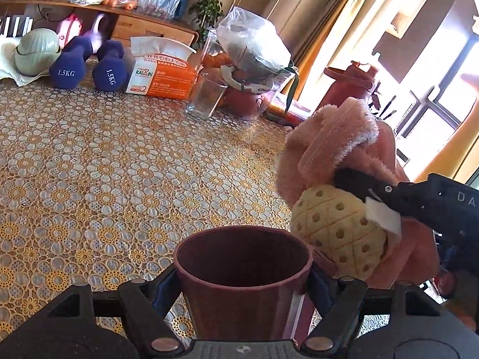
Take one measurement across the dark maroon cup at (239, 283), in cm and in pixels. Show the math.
Real size ≈ 5.3 cm
Opposite edges: (181, 283), (305, 283)
Apparent size = 305 − 181 = 124 px
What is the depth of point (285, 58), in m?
0.530
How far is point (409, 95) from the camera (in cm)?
207.7
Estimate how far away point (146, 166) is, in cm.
30.4
